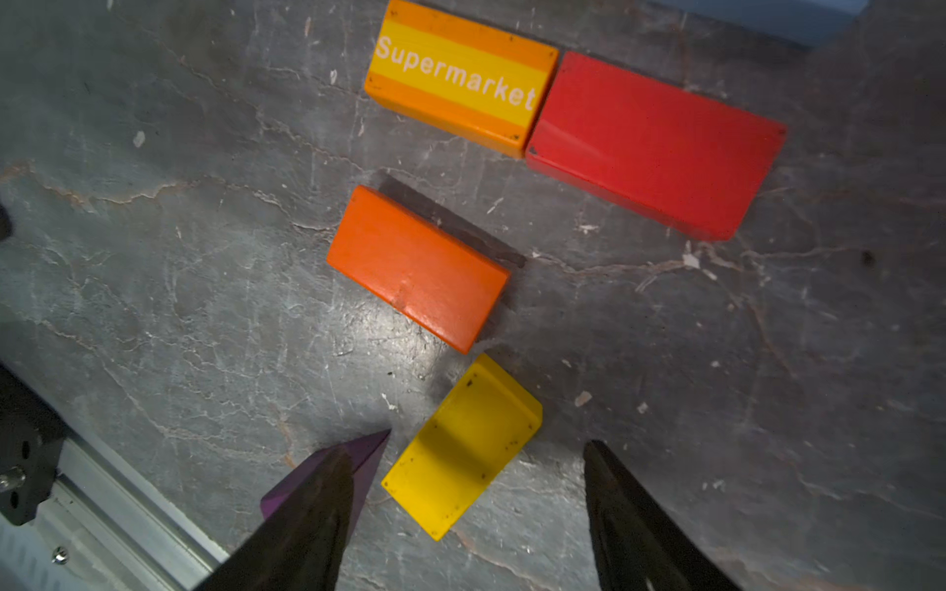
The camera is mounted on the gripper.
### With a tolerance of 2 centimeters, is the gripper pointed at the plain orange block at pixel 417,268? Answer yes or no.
No.

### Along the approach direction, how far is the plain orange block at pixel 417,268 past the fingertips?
That'd be 38 millimeters.

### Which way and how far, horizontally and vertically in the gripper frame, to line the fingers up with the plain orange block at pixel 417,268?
It's 17 millimeters left and 44 millimeters up in the gripper's frame.

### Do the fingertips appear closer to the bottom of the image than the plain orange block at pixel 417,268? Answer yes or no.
Yes.

